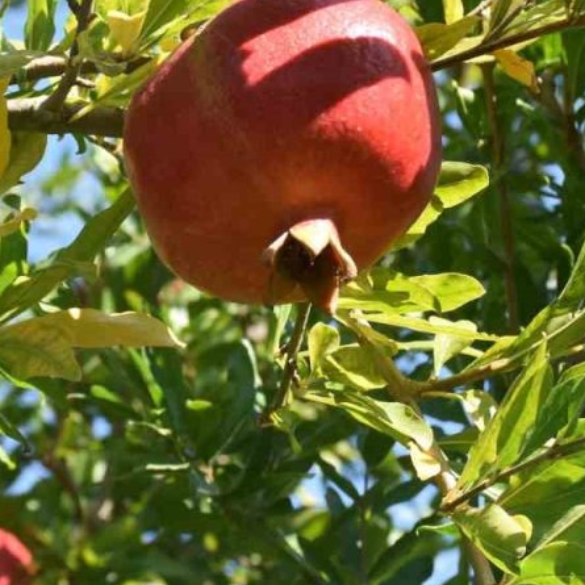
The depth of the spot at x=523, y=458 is 0.65 m.
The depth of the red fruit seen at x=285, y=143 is 0.62 m.
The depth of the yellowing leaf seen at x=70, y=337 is 0.68 m.
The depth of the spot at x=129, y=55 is 0.68 m.
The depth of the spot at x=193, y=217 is 0.63 m.
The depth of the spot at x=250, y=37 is 0.63 m.
